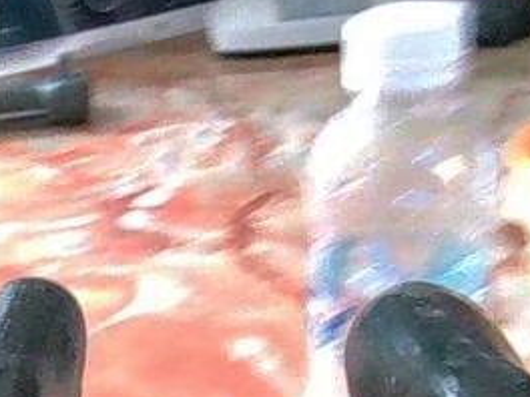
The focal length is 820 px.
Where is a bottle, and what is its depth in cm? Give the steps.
Pixel: (402, 167)
Endpoints: (310, 232), (492, 232)
Apparent size = 492 − 310 = 182 px
True size ≈ 5.0 cm
Distance from the camera = focal length × true size ÷ apparent size = 820 × 5.0 ÷ 182 = 22.5 cm
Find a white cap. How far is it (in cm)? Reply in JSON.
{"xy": [402, 47], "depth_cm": 20.6}
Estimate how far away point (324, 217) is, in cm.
23.2
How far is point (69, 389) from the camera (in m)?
0.090
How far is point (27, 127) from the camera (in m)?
0.701
